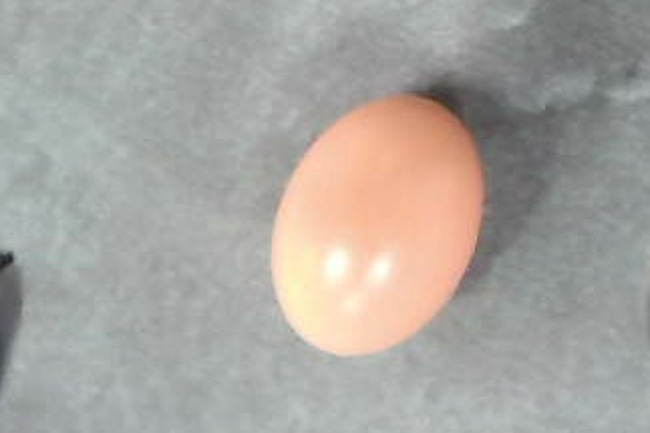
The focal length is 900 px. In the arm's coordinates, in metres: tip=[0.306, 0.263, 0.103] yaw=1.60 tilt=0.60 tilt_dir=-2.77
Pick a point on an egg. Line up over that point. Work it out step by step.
Egg: pixel (379, 218)
Going straight down, the gripper lands at: (406, 279)
Gap right in the picture ≈ -0.006 m
Gap up in the picture ≈ 0.012 m
Picture right, in the arm's axes = (cos(yaw), sin(yaw)) = (cos(1.60), sin(1.60)) = (-0.029, 1.000)
Picture up, in the arm's axes = (-sin(yaw), cos(yaw)) = (-1.000, -0.029)
Move = gap right * picture right + gap up * picture up = -0.006 * (-0.029, 1.000) + 0.012 * (-1.000, -0.029) = (-0.012, -0.006) m
New position = tip + move = (0.306, 0.263) + (-0.012, -0.006) = (0.294, 0.257) m
Distance to move = sqrt((-0.012)^2 + (-0.006)^2) = 0.013 m
Already lined up (within 0.02 m)? 0.013 < 0.02, so yes
